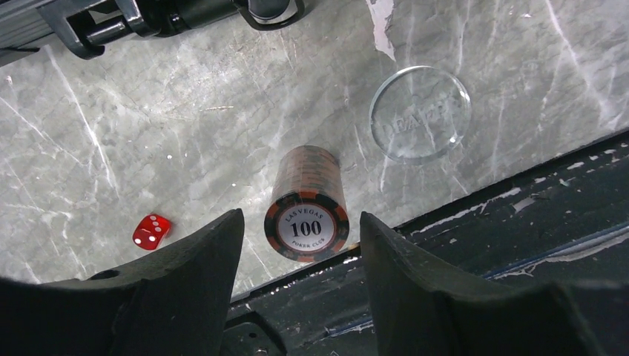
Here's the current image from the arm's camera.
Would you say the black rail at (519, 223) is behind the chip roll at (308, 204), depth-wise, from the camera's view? Yes.
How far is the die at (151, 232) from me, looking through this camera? Approximately 21.3 cm.
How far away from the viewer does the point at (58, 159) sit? Around 20.9 cm.
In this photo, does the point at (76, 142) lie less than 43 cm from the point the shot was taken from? Yes.
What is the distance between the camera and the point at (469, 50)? Its depth is about 17.6 cm.
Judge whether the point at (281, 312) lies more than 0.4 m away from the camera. No.
